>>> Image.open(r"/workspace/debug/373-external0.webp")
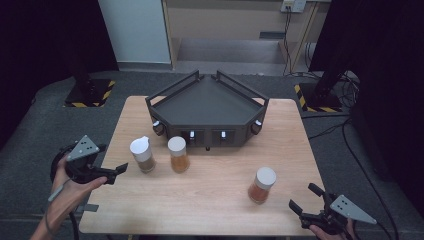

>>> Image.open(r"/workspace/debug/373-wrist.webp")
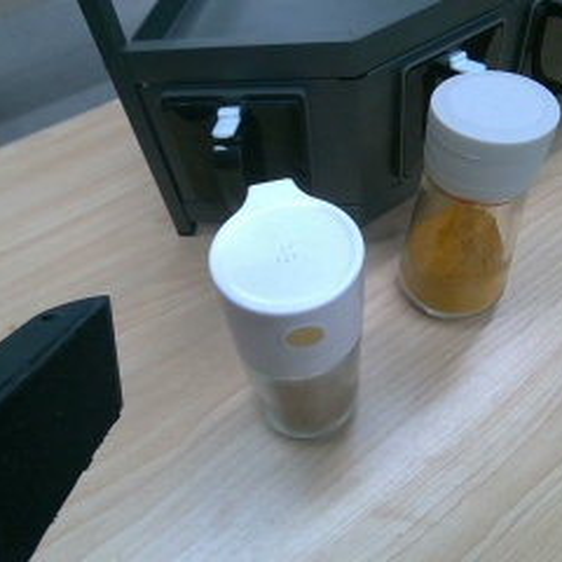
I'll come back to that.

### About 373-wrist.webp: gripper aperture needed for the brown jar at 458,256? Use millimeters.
60 millimeters

